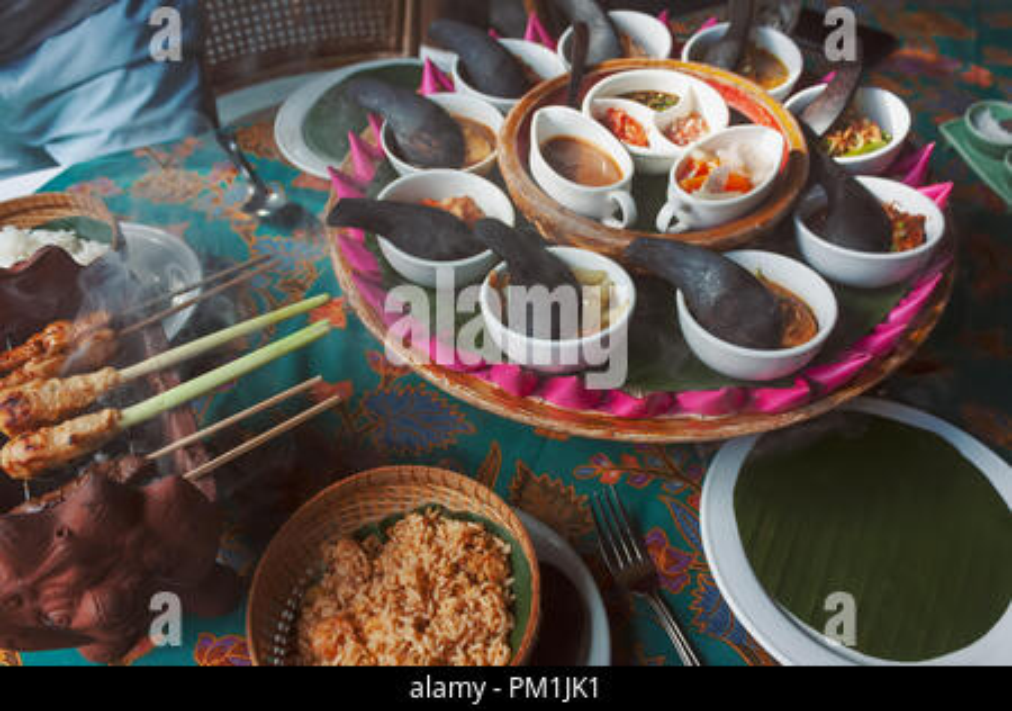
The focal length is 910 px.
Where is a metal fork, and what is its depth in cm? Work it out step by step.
Location: (635, 565)
Edges: (594, 496), (691, 664)
Size in pixels = sqrt((691 - 594)^2 + (664 - 496)^2) = 194 px
Real size: about 13.4 cm
Distance = focal length * real size / size in pixels = 910 * 13.4 / 194 = 62.9 cm
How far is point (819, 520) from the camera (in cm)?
63.1
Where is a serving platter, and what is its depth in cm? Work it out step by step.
Location: (653, 383)
Edges: (347, 298), (909, 356)
Size in pixels = sqrt((909 - 347)^2 + (356 - 298)^2) = 565 px
Real size: about 39.4 cm
Distance = focal length * real size / size in pixels = 910 * 39.4 / 565 = 63.5 cm
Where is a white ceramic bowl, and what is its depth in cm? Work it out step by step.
Location: (765, 358)
Edges: (707, 363), (828, 284)
Size in pixels = sqrt((828 - 707)^2 + (363 - 284)^2) = 145 px
Real size: about 10.1 cm
Distance = focal length * real size / size in pixels = 910 * 10.1 / 145 = 63.4 cm
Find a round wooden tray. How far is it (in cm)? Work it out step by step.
Location: (639, 428)
Edges: (365, 325), (891, 374)
Size in pixels = sqrt((891 - 365)^2 + (374 - 325)^2) = 528 px
Real size: about 36.3 cm
Distance = focal length * real size / size in pixels = 910 * 36.3 / 528 = 62.6 cm
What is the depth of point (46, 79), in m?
0.85
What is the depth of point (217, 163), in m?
0.88
